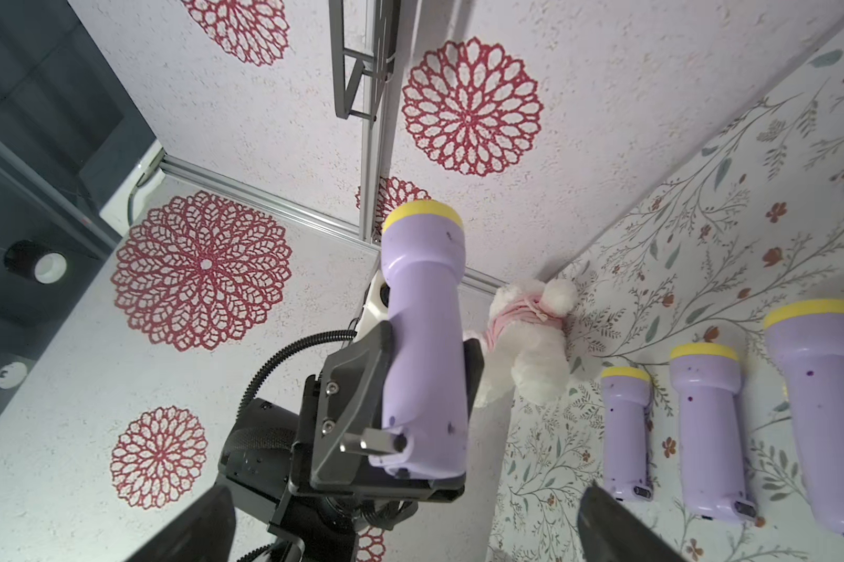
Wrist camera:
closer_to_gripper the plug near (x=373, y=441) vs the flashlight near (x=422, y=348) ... plug
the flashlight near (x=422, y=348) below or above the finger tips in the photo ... above
